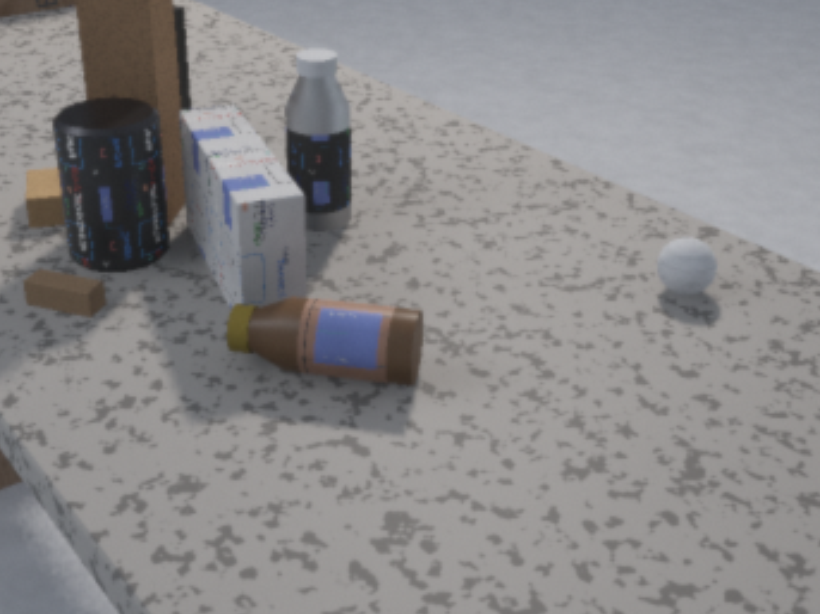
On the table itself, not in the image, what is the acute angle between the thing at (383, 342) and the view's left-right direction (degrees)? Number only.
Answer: 10
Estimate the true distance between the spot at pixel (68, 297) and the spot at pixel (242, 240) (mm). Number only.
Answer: 137
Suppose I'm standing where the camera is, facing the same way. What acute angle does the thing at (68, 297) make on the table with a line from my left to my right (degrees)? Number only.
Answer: 19
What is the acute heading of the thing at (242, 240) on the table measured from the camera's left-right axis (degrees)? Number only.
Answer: 68
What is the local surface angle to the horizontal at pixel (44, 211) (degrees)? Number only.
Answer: 89
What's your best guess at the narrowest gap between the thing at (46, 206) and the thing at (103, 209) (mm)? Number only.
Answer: 30
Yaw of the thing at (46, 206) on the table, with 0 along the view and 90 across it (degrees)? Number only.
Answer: 17
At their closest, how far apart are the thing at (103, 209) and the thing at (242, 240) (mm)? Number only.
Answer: 20
